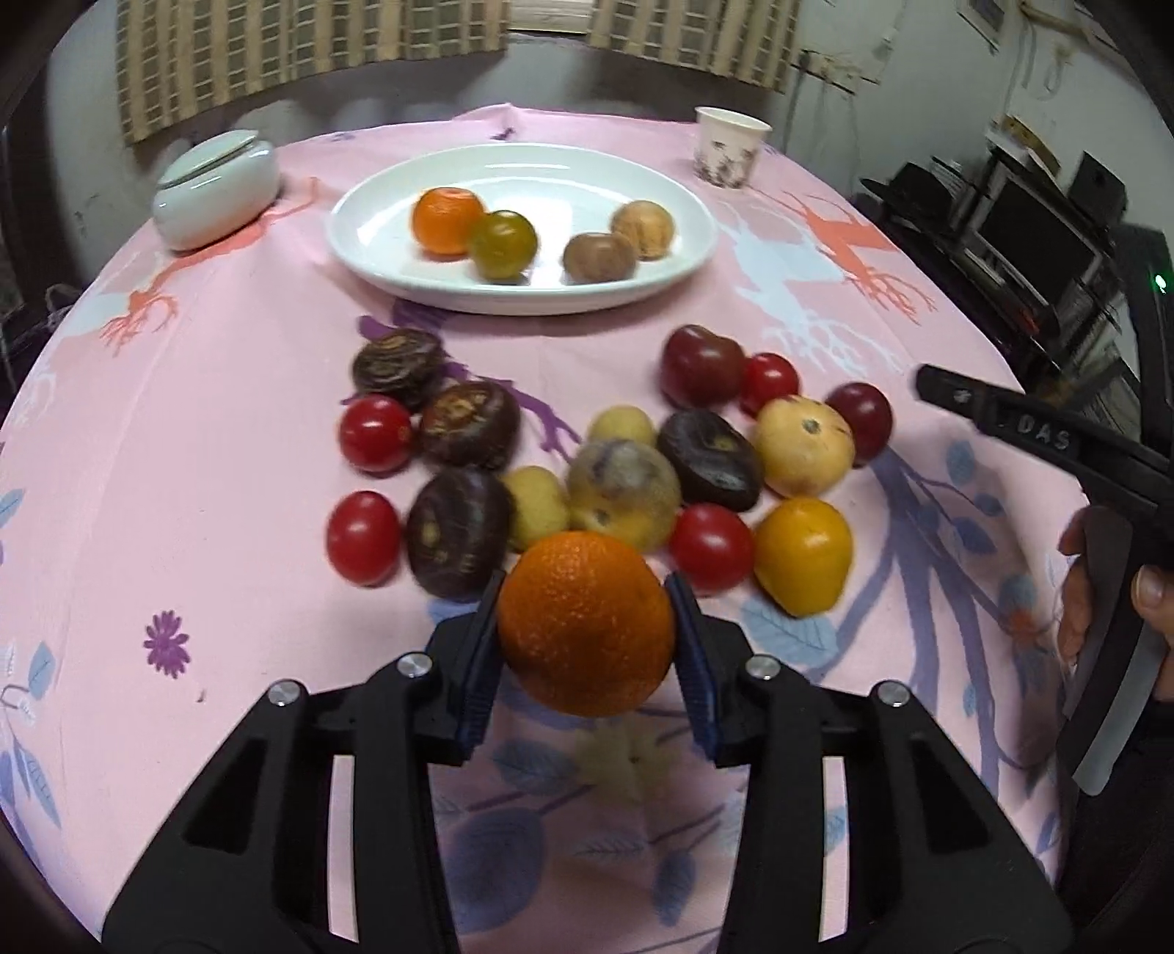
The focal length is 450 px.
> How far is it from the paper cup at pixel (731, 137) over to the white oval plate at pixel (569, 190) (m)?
0.166
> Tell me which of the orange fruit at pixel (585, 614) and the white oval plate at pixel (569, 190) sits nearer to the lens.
orange fruit
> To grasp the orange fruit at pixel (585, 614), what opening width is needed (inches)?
1.5
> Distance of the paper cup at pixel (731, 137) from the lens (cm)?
31.6
